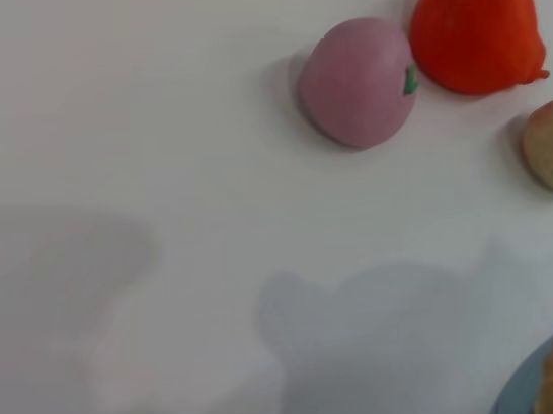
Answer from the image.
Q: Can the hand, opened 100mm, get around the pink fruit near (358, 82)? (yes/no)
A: yes
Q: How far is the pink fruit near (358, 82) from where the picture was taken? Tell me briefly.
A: Seen from the camera, the pink fruit near (358, 82) lies at a depth of 0.304m.
